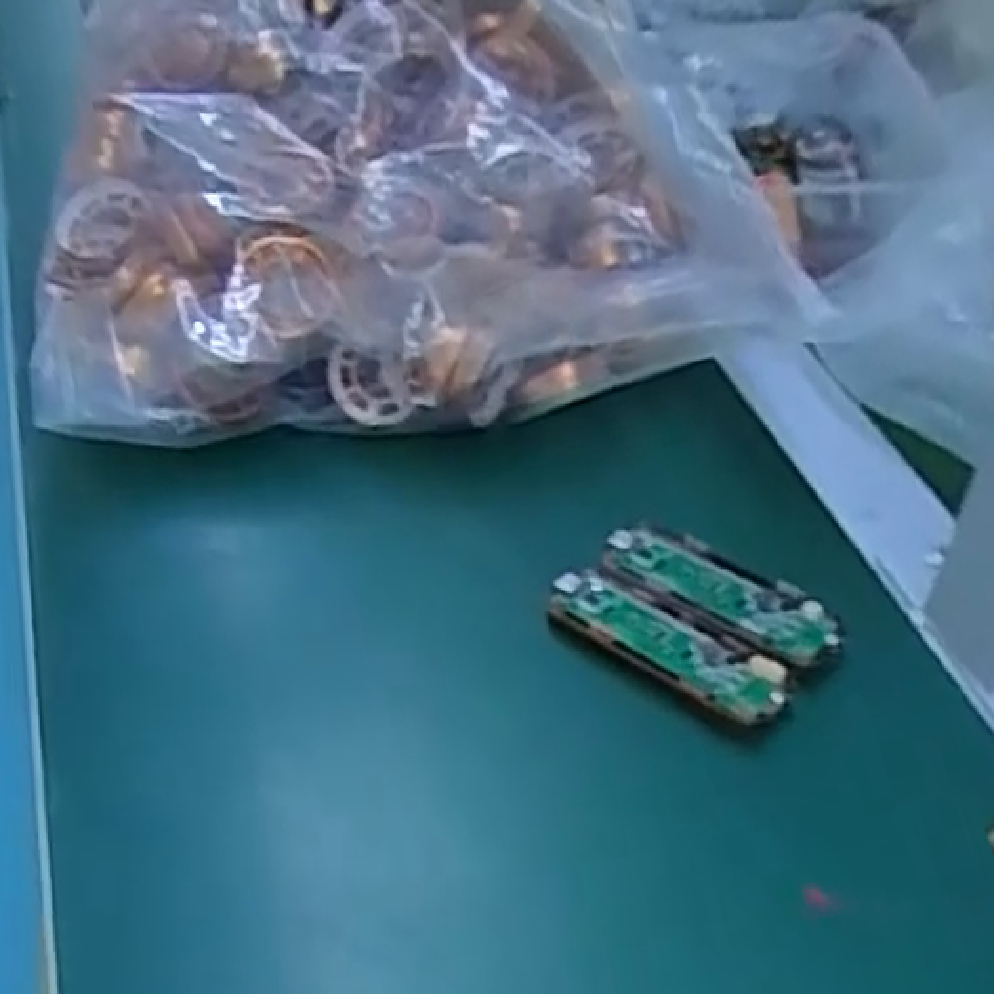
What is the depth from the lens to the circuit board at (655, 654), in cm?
43.1
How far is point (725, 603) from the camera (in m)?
0.44
